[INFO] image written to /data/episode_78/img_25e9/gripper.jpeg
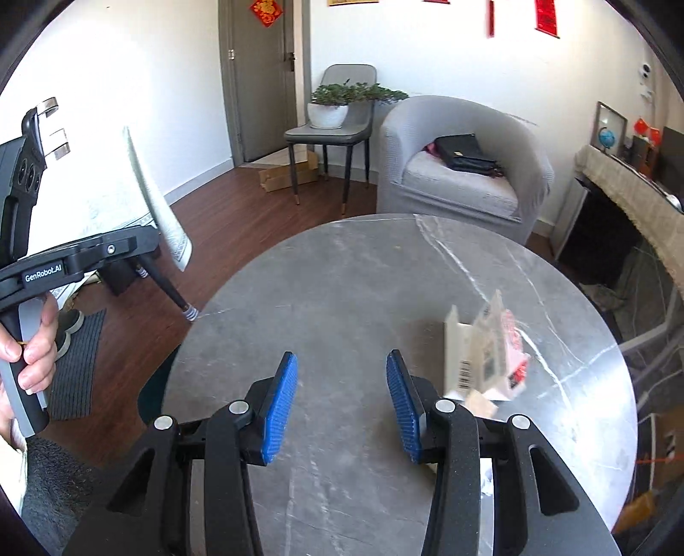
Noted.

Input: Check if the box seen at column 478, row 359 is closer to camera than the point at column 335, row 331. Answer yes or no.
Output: Yes.
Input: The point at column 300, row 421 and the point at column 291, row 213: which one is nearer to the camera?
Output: The point at column 300, row 421.
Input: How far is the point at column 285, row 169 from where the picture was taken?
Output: 167.4 centimetres.
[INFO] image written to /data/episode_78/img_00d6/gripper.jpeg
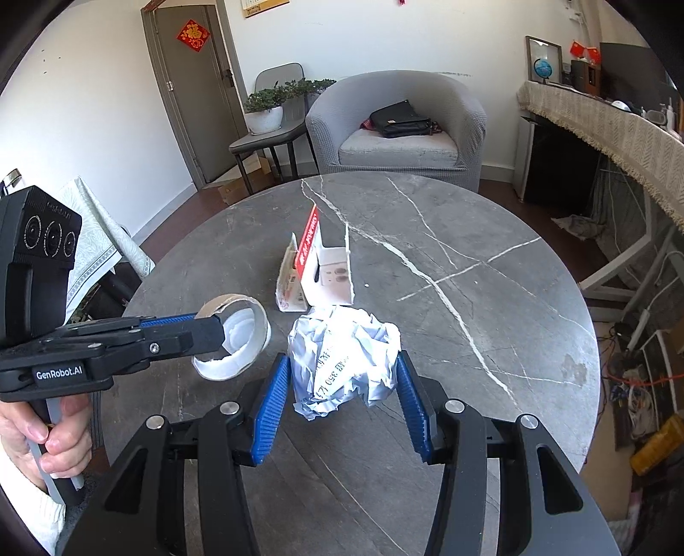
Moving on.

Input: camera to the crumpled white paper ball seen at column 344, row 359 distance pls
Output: 10.5 centimetres.
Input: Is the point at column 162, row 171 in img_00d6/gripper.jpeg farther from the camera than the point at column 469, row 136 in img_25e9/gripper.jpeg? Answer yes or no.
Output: Yes.
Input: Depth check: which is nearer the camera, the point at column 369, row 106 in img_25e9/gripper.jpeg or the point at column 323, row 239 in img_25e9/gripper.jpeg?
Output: The point at column 323, row 239 in img_25e9/gripper.jpeg.
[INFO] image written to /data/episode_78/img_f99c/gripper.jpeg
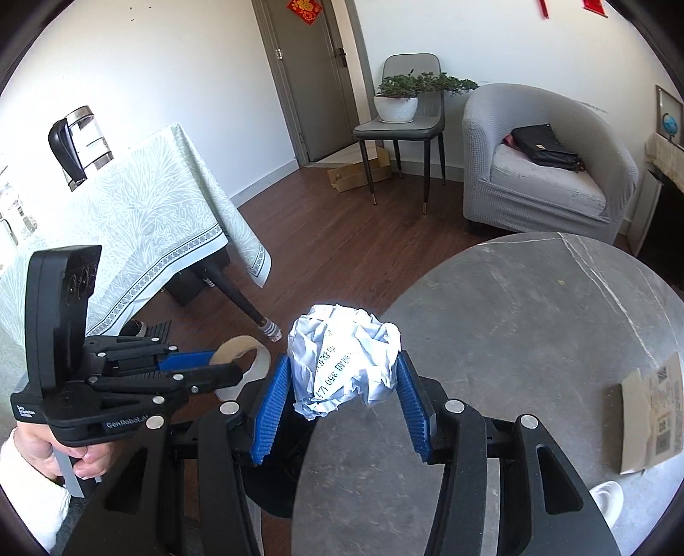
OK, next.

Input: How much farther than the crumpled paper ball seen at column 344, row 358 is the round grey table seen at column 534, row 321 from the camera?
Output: 6.0 centimetres.
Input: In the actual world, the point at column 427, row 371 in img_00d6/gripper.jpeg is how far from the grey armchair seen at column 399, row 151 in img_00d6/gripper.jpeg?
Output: 95.2 centimetres.
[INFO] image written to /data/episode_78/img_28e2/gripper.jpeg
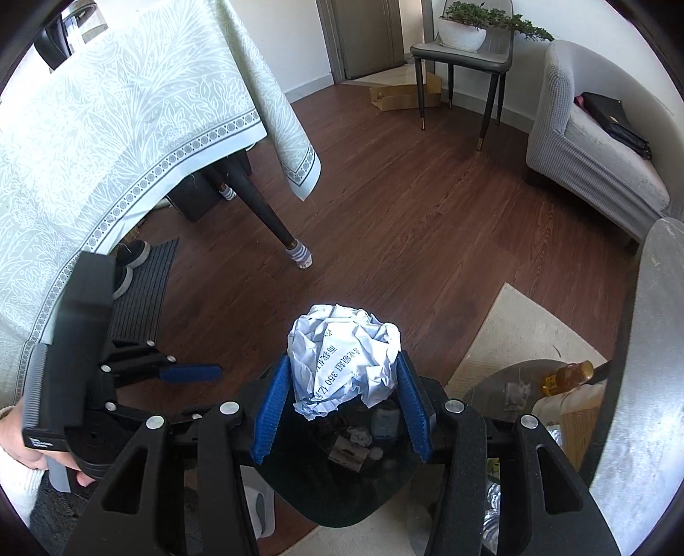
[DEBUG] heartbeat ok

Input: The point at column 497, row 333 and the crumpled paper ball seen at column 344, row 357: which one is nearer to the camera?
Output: The crumpled paper ball seen at column 344, row 357.
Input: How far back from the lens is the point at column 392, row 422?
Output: 47.7 centimetres.
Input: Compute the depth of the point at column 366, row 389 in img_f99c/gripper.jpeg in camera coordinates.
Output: 10.5 centimetres.
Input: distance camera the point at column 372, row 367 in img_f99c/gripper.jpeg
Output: 10.6 centimetres.
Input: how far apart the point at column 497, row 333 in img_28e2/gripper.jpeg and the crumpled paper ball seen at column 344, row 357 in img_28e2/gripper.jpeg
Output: 59.6 centimetres.
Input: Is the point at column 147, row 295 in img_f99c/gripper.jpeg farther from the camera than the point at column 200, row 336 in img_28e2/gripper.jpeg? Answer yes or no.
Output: No.
